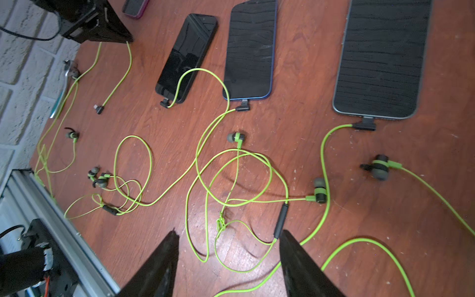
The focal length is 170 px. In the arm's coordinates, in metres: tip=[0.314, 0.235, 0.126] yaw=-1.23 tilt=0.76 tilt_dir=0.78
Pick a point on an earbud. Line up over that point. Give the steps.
Earbud: pixel (380, 166)
Spot straight below the gripper: (265, 211)
Offset right in the picture ≈ 0.110 m
Offset up in the picture ≈ 0.046 m
Picture right, in the arm's axes = (cos(yaw), sin(yaw)) = (cos(-1.23), sin(-1.23)) = (0.334, -0.942)
Picture up, in the arm's axes = (-sin(yaw), cos(yaw)) = (0.942, 0.334)
Move = offset right × picture right + offset up × picture up = 0.110 × (0.334, -0.942) + 0.046 × (0.942, 0.334) = (0.080, -0.088) m
New position = tip + move = (0.314, 0.235) + (0.080, -0.088) = (0.394, 0.147) m
Length of the move = √(0.080² + (-0.088)²) = 0.119 m
Lined up before moving (within 0.02 m)? 0.119 ≥ 0.02, so no
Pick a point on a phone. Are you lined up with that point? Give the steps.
Phone: pixel (251, 41)
Spot straight below the gripper: (265, 211)
Offset right in the picture ≈ -0.011 m
Offset up in the picture ≈ 0.216 m
Picture right, in the arm's axes = (cos(yaw), sin(yaw)) = (cos(-1.23), sin(-1.23)) = (0.334, -0.942)
Picture up, in the arm's axes = (-sin(yaw), cos(yaw)) = (0.942, 0.334)
Move = offset right × picture right + offset up × picture up = -0.011 × (0.334, -0.942) + 0.216 × (0.942, 0.334) = (0.200, 0.083) m
New position = tip + move = (0.314, 0.235) + (0.200, 0.083) = (0.514, 0.318) m
Length of the move = √(0.200² + 0.083²) = 0.217 m
Lined up (within 0.02 m)? 0.217 ≥ 0.02, so no
